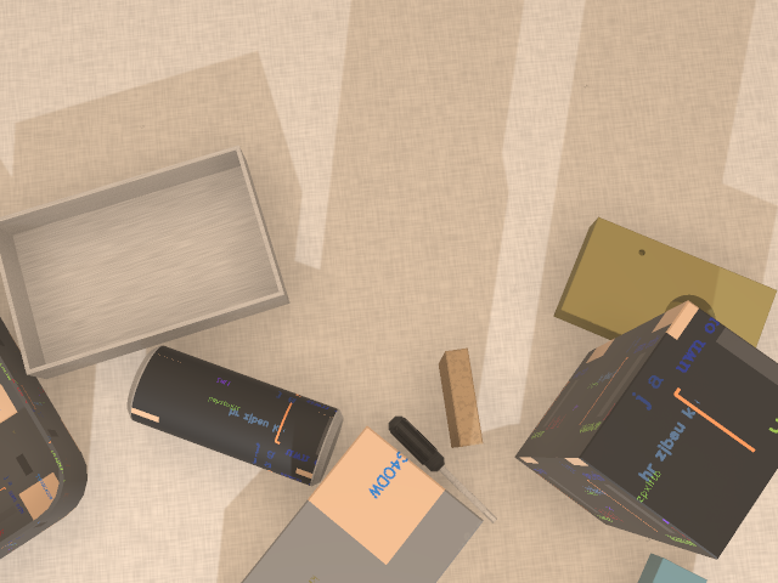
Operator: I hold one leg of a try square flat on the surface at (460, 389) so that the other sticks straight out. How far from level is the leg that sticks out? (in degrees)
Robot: 90
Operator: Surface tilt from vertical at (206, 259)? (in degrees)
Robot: 90
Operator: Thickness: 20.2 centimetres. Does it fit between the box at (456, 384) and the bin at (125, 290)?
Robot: No.
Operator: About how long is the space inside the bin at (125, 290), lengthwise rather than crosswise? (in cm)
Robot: 17.0
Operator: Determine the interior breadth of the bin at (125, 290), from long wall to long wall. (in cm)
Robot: 10.3
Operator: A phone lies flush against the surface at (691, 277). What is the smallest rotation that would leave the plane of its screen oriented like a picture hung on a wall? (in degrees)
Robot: 90
